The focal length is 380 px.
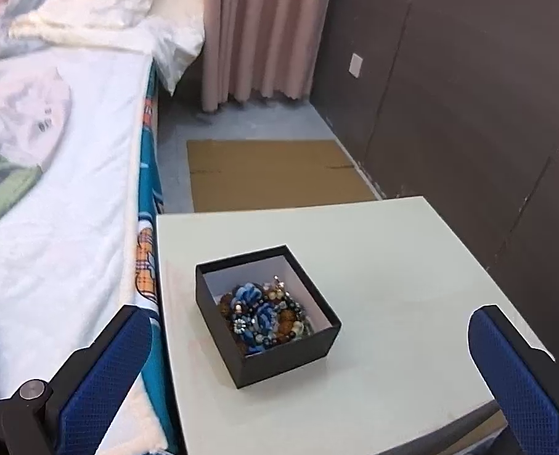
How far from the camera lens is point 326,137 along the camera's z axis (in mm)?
1757

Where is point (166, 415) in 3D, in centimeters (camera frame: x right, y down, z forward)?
(-10.8, 17.7, 31.4)

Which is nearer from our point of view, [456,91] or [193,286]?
[193,286]

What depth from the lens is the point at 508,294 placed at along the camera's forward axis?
0.85 metres

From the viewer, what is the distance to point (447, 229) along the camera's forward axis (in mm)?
576

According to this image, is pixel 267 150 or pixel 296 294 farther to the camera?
pixel 267 150

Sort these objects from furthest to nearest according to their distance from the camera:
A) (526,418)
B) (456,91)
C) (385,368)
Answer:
(456,91) → (385,368) → (526,418)

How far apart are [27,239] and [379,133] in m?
1.28

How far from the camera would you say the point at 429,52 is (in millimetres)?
1066

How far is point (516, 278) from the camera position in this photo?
82.3 cm

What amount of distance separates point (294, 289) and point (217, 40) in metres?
1.38

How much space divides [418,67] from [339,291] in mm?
992

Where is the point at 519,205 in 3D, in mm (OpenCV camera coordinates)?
(592, -44, 804)

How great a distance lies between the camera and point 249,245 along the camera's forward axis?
49.7 centimetres

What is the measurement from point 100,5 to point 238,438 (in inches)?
60.04

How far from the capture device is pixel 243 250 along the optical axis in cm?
48.9

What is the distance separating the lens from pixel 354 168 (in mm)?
1572

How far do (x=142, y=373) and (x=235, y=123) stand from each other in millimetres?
1537

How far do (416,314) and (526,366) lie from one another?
387 mm

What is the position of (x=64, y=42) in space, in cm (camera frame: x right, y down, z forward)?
(-75.6, -60.9, 104.0)

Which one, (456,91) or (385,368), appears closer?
(385,368)

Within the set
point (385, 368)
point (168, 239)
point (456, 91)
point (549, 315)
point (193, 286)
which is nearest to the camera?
point (385, 368)

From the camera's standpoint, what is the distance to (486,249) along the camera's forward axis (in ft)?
3.04
